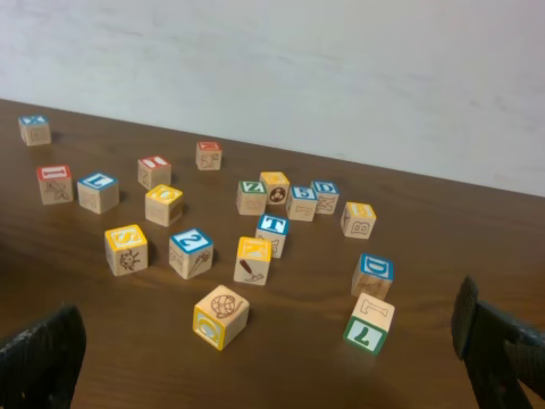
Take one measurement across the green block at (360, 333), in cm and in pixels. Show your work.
Actual span ~ 3.0 cm
Edges: (346, 327), (382, 343)
Span in pixels = sqrt((382 - 346)**2 + (343 - 327)**2) = 39 px
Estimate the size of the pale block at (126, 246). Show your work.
Actual span ~ 4.0 cm
Edges: (122, 228), (132, 272)
Span in pixels = sqrt((132 - 122)**2 + (272 - 228)**2) = 45 px
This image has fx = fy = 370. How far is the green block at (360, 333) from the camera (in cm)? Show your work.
Depth = focal length * actual span / span in pixels = 370 * 3.0 / 39 = 28.5 cm
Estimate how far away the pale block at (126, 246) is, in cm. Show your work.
Depth = focal length * actual span / span in pixels = 370 * 4.0 / 45 = 32.9 cm
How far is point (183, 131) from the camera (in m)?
0.618
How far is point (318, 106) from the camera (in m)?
0.582
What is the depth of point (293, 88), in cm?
57.0
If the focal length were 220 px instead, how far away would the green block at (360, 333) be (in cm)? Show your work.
Depth = focal length * actual span / span in pixels = 220 * 3.0 / 39 = 16.9 cm
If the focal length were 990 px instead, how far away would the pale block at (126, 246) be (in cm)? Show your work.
Depth = focal length * actual span / span in pixels = 990 * 4.0 / 45 = 88.0 cm
